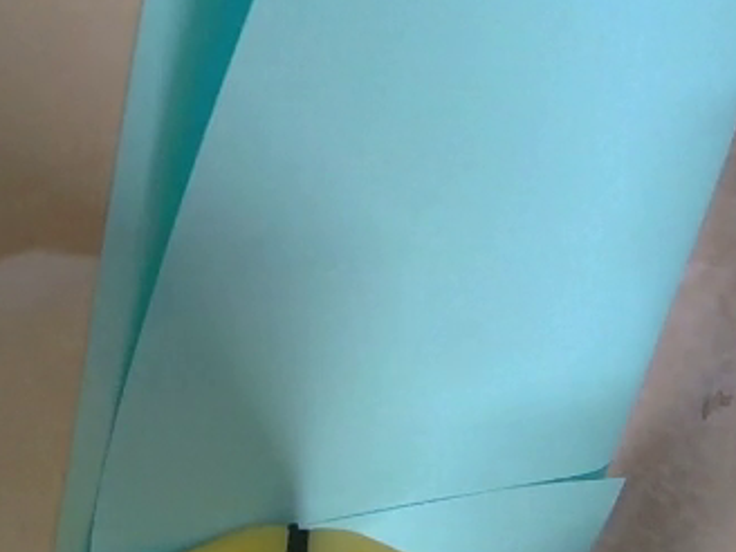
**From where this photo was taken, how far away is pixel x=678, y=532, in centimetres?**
19.0 centimetres.

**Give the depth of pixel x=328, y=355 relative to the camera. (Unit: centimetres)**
9.0 centimetres.

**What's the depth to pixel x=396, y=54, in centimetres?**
8.3 centimetres.

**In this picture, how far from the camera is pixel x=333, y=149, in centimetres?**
8.1 centimetres.

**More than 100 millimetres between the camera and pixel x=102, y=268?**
No.

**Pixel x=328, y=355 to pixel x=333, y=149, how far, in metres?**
0.022 metres.

